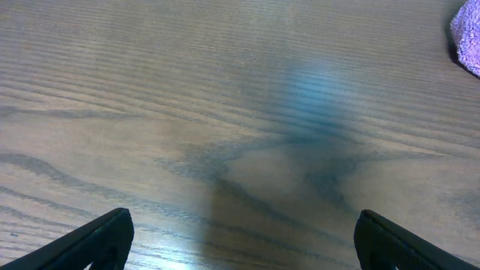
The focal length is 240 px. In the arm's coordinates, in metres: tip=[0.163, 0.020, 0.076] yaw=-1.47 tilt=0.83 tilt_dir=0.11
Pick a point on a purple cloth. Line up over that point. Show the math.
Purple cloth: at (466, 22)
Going straight down, the gripper lands at: (241, 226)
Error right in the image ≈ 0.218 m
Error up in the image ≈ 0.191 m
Image right, in the arm's axes = (cos(yaw), sin(yaw)) = (cos(-1.47), sin(-1.47)) = (0.101, -0.995)
Image up, in the arm's axes = (-sin(yaw), cos(yaw)) = (0.995, 0.101)
Move = error right · image right + error up · image up = 0.218 · (0.101, -0.995) + 0.191 · (0.995, 0.101) = (0.212, -0.198) m
New position = tip + move = (0.163, 0.020) + (0.212, -0.198) = (0.375, -0.178) m
Length of the move = √(0.212² + (-0.198)²) = 0.290 m
Lined up to begin with (within 0.02 m)? 0.290 ≥ 0.02, so no
